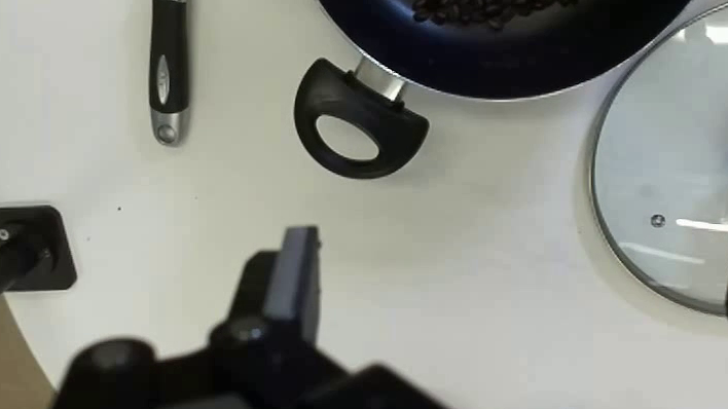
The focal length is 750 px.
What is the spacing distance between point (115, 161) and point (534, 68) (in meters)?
0.351

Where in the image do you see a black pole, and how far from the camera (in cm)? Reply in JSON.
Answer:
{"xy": [14, 251], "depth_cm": 65.4}

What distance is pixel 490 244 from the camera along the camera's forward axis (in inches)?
23.73

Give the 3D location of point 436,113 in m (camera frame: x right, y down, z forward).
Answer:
(0.055, -0.069, 0.565)

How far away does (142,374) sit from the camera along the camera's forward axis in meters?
0.106

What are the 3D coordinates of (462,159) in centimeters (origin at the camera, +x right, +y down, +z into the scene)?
(7.6, -3.5, 57.7)

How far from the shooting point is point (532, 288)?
61.4 cm

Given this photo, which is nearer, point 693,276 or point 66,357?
point 693,276

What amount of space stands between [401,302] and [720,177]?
267mm

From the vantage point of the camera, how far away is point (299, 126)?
0.476 m

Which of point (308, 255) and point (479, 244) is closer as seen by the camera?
point (308, 255)

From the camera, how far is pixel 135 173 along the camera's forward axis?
0.631m

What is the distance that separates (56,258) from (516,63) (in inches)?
16.92

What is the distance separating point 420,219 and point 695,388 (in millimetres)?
273

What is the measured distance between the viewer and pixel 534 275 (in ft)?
1.997

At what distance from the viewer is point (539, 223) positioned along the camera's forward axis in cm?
58.9

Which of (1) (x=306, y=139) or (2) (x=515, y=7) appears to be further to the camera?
(2) (x=515, y=7)

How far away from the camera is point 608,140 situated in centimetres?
55.3
